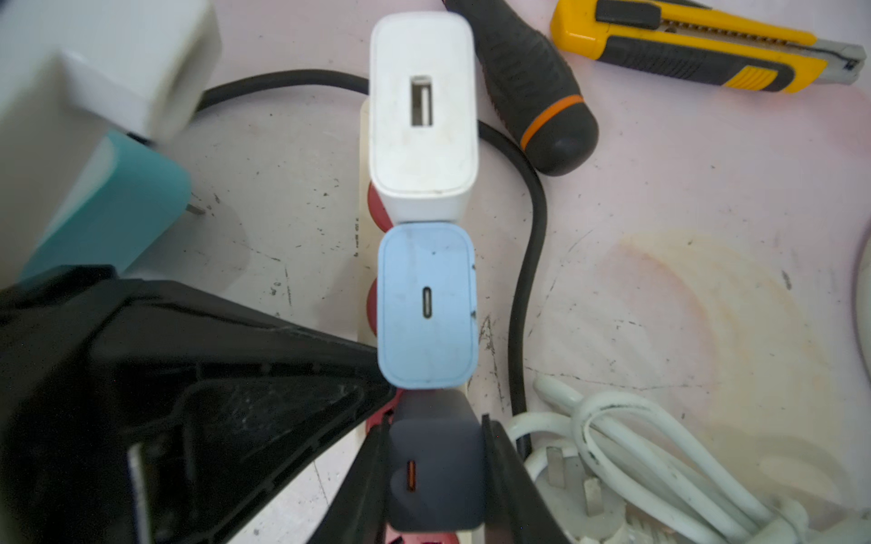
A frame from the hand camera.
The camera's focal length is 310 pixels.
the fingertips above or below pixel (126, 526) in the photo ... above
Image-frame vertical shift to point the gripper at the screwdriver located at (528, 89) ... up
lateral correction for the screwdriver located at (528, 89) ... right
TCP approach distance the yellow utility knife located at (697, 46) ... 0.124 m
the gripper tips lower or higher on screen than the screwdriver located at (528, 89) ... lower
